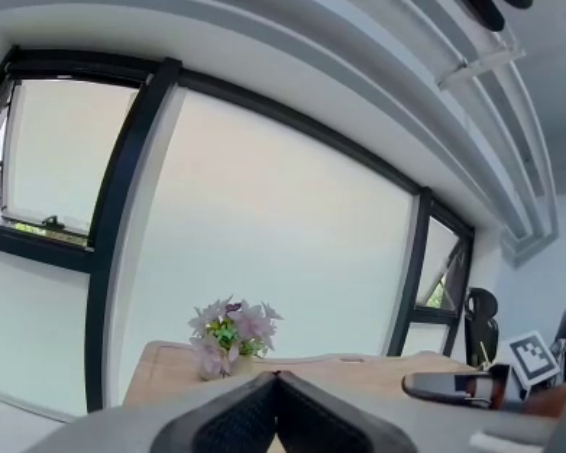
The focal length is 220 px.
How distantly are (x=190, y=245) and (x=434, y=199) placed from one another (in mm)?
1651

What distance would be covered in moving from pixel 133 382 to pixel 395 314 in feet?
4.840

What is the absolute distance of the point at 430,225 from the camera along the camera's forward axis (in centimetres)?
160.4

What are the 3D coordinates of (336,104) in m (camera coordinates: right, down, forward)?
(0.239, -0.555, 0.950)

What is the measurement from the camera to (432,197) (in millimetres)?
1425

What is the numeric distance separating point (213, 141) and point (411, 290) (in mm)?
1427

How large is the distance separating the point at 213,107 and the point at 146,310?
3.104 feet

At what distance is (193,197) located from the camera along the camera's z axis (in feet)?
2.940

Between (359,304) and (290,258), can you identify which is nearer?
(290,258)

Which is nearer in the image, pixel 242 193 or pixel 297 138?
pixel 242 193

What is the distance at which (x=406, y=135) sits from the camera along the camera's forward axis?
99.4 cm

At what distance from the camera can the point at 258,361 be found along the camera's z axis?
537 mm

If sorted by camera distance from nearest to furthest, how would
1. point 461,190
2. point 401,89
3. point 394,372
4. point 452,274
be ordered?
point 394,372, point 401,89, point 461,190, point 452,274

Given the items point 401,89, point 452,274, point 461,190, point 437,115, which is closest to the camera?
point 401,89

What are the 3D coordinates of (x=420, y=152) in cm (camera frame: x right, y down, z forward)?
(73.1, -42.0, 107.9)

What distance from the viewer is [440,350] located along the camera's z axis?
1596 millimetres

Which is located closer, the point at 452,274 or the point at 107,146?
the point at 107,146

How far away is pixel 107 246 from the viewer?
65.5cm

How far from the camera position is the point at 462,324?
1538mm

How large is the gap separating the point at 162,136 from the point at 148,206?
30.9cm

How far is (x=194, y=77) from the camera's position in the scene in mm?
881

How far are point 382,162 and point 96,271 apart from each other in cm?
151.6

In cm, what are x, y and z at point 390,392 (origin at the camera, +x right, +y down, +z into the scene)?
(30.6, 44.8, 46.1)
